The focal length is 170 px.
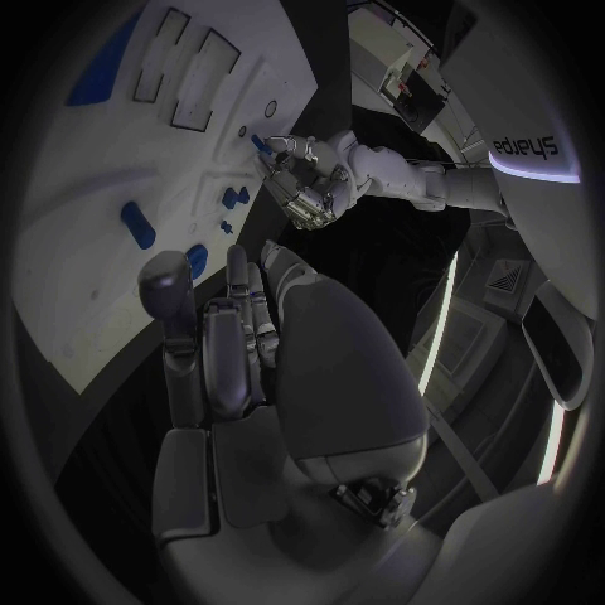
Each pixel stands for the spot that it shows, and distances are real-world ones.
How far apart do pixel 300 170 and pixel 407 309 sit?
1271 millimetres

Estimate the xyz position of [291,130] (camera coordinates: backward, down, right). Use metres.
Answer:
(-0.263, -0.265, -0.012)

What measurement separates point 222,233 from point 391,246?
1175mm

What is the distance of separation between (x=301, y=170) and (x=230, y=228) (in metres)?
0.32

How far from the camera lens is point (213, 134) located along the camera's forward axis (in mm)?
139

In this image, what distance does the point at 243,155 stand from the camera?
0.21 m

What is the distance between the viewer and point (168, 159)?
0.11 m

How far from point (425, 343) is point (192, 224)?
10.771 feet

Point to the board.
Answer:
(76,203)

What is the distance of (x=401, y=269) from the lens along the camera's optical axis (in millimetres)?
1160

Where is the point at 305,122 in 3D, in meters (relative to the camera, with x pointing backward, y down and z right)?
(-0.280, -0.302, 0.016)

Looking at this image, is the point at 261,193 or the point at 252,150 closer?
the point at 252,150

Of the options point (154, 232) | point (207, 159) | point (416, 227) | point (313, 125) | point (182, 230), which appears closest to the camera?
point (154, 232)

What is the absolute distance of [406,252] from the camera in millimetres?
1137

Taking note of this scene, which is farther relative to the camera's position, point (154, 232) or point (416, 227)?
point (416, 227)

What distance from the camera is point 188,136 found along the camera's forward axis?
115mm

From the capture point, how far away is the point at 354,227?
103.4 cm

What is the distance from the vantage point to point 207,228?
0.26m
